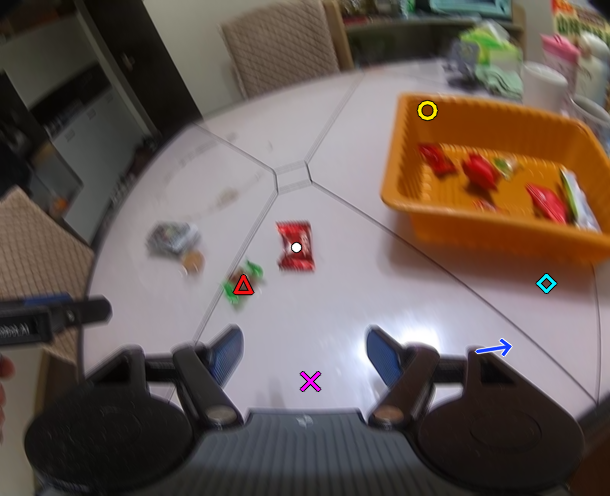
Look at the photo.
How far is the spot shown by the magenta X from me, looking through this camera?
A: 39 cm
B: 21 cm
B

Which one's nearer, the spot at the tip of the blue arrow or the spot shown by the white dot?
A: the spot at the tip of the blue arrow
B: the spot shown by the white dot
A

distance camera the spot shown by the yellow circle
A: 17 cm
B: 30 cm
B

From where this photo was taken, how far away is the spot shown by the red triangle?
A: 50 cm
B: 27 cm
B

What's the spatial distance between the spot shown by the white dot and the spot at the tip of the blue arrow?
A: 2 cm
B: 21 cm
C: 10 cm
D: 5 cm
B

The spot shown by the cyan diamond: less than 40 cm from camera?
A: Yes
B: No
A

